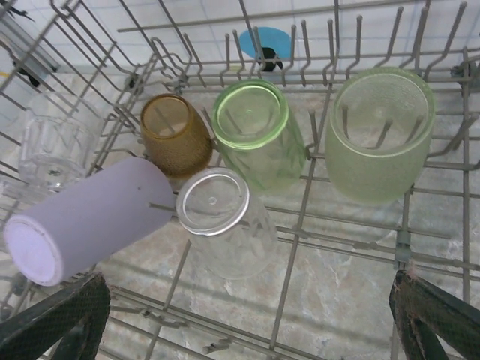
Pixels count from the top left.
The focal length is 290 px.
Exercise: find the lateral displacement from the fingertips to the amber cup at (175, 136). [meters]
Left 0.068 m.
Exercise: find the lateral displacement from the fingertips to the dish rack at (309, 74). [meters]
Right 0.084 m.
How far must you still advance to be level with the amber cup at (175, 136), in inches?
7.7 in.
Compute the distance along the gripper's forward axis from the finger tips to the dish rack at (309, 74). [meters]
0.353 m.
